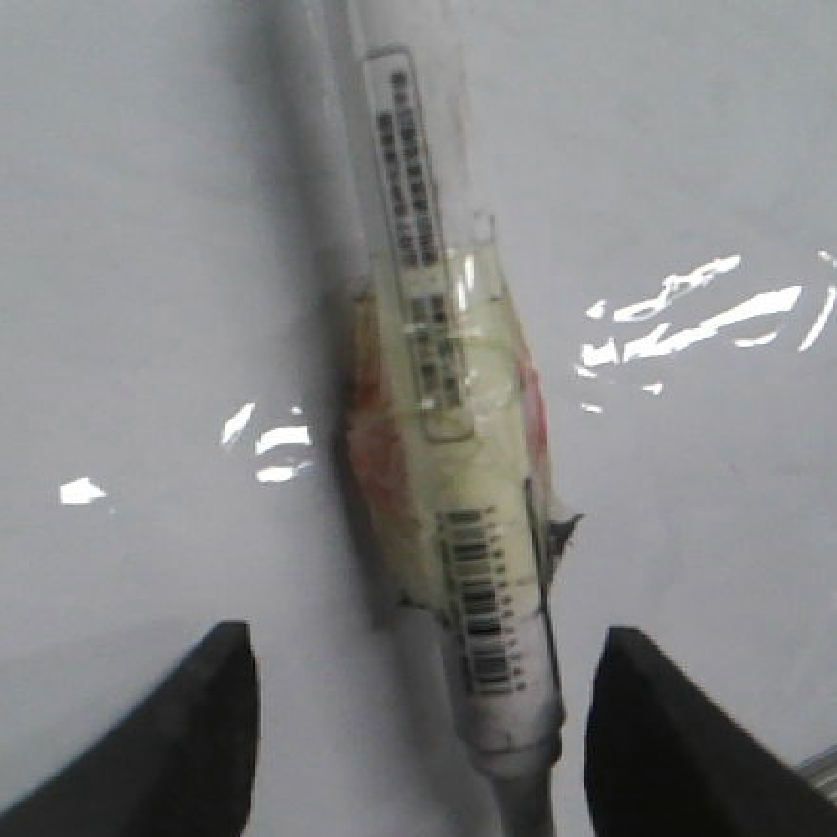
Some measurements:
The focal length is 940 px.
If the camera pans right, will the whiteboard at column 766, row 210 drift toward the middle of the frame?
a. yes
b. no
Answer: a
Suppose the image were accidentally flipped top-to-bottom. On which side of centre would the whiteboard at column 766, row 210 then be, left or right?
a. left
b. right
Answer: b
